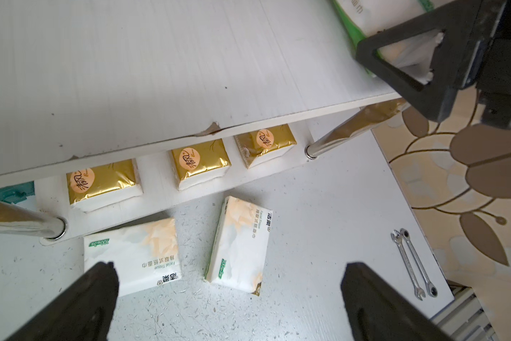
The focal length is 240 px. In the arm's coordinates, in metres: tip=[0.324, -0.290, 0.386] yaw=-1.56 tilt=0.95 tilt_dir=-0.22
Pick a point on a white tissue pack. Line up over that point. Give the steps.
White tissue pack: at (240, 245)
Going straight down, the gripper lands at: (167, 265)
Gap right in the image ~ 0.116 m
Gap up in the image ~ 0.028 m
Image right, in the arm's axes = (cos(yaw), sin(yaw)) = (cos(-1.56), sin(-1.56)) = (0.011, -1.000)
Image up, in the arm's axes = (-sin(yaw), cos(yaw)) = (1.000, 0.011)
Move = gap right * image right + gap up * image up = 0.116 * (0.011, -1.000) + 0.028 * (1.000, 0.011) = (0.029, -0.116) m
Target = tip + move = (0.324, -0.290) + (0.029, -0.116) = (0.353, -0.406) m
Length of the move = sqrt(0.029**2 + (-0.116)**2) = 0.120 m
Already lined up (within 0.02 m)? 0.120 >= 0.02, so no
